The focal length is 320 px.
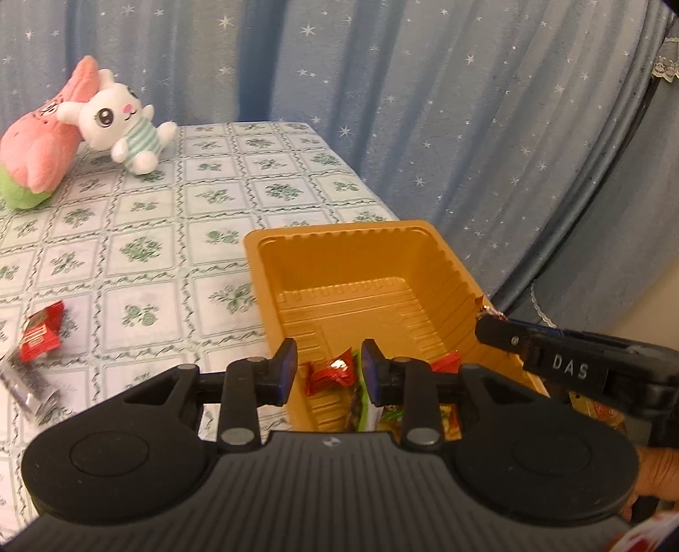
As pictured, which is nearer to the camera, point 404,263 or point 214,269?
point 214,269

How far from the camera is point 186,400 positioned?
74 mm

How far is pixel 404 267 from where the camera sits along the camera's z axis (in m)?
0.371

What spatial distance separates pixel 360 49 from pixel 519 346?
2.365 feet

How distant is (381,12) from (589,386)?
0.784 m

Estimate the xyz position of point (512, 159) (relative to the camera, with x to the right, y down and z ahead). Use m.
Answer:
(0.609, -0.365, 0.891)

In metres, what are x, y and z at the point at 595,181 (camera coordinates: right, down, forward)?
(0.903, -0.295, 0.768)

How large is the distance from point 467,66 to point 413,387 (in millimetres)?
791

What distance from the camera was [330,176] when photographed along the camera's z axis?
50.6cm

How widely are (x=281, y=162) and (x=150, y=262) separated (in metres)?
0.289

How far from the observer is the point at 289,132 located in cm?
60.9

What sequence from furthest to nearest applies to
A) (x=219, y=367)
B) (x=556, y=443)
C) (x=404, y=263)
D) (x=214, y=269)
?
(x=404, y=263)
(x=214, y=269)
(x=219, y=367)
(x=556, y=443)

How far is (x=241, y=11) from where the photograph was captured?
0.433 m

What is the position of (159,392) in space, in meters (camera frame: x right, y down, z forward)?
(-0.050, 0.036, 0.078)

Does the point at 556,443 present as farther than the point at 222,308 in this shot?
No

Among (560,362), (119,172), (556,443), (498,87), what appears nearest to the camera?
(556,443)

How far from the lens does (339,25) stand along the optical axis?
1.745ft

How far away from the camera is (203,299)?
0.299 m

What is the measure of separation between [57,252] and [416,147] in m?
0.815

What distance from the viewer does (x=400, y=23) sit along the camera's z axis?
0.554 meters

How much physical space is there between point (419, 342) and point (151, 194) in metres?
0.399

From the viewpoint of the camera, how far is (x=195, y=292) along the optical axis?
11.87 inches

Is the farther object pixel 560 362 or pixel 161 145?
pixel 161 145
